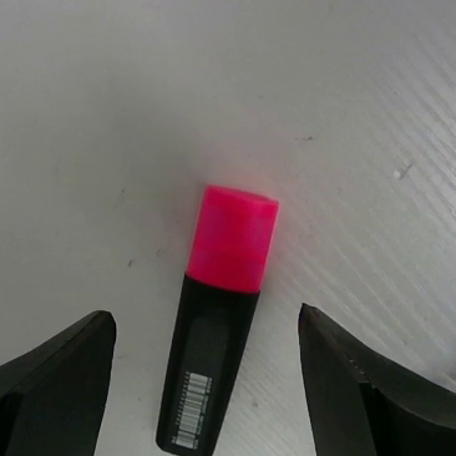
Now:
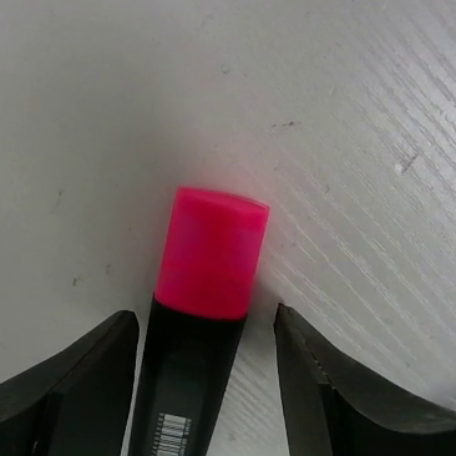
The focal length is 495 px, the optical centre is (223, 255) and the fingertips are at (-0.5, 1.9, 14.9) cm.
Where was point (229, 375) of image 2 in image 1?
[247, 341]
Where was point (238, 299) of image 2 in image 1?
[254, 275]
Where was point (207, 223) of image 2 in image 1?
[229, 214]
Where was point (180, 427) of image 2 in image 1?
[202, 386]
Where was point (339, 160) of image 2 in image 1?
[348, 168]
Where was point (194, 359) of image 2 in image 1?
[217, 324]
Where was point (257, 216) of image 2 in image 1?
[269, 208]
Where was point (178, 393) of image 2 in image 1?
[202, 354]
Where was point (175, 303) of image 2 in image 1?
[202, 277]
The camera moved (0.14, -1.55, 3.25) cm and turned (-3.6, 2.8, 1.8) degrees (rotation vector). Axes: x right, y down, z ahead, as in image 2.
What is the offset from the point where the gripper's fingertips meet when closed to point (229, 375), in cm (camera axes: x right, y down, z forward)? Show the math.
Same point in image 1: (247, 341)
Lens distortion: small
With the camera's turn undone = (247, 341) rotated by (3.6, -2.8, -1.8) degrees = (225, 309)
Disparity in y = 309 − 375 = -66 px
Pixels from centre = 309 − 255 = 54 px
Depth = (focal length × move down − pixels from centre × move ahead) ÷ disparity = (495 × (-1.55) − 54 × 3.25) ÷ (-66) = (-767.25 − 175.5) ÷ (-66) = -942.75 ÷ (-66) = 14.3 cm
Right of the camera = (x − centre x) × depth ÷ focal length = (229 − 223) × 14.3 ÷ 495 = 0.2 cm
Down from the camera = (y − centre y) × depth ÷ focal length = (375 − 255) × 14.3 ÷ 495 = 3.5 cm
Offset = (right, down, depth) − fingertips = (0.2, 3.5, 14.3) − (-0.5, 1.9, 14.9) = (0.7, 1.6, -0.6) cm
Between the fingers? yes
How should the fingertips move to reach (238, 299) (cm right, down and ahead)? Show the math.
Same point in image 1: (254, 275)
Lens distortion: small
With the camera's turn undone = (254, 275) rotated by (3.6, -2.8, -1.8) degrees = (230, 243)
Disparity in y = 243 − 299 = -56 px
Pixels from centre = 243 − 255 = -12 px
Depth = (focal length × move down − pixels from centre × move ahead) ÷ disparity = (495 × (-1.55) − (-12) × 3.25) ÷ (-56) = (-767.25 − (-39)) ÷ (-56) = -728.25 ÷ (-56) = 13.0 cm
Right of the camera = (x − centre x) × depth ÷ focal length = (238 − 223) × 13.0 ÷ 495 = 0.4 cm
Down from the camera = (y − centre y) × depth ÷ focal length = (299 − 255) × 13.0 ÷ 495 = 1.2 cm
Offset = (right, down, depth) − fingertips = (0.4, 1.2, 13.0) − (-0.5, 1.9, 14.9) = (0.9, -0.7, -1.9) cm
Between the fingers? no
